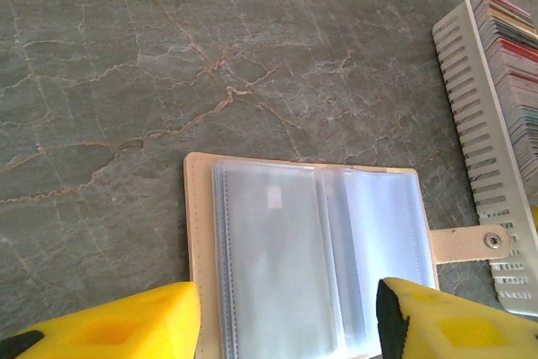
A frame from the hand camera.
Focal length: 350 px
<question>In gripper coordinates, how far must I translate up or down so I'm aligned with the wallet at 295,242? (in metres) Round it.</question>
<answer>For the arm to point straight at the wallet at 295,242, its up/down shift in the gripper's frame is 0.03 metres down.</answer>
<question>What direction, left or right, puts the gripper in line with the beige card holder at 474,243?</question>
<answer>Right!</answer>
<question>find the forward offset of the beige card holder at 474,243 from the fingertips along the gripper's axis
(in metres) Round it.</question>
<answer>0.12 metres.</answer>
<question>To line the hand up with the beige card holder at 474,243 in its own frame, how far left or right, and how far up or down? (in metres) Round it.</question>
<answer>Move the gripper 0.13 metres right and 0.07 metres down.</answer>
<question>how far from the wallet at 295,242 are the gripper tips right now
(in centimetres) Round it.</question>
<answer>The gap is 7 centimetres.</answer>
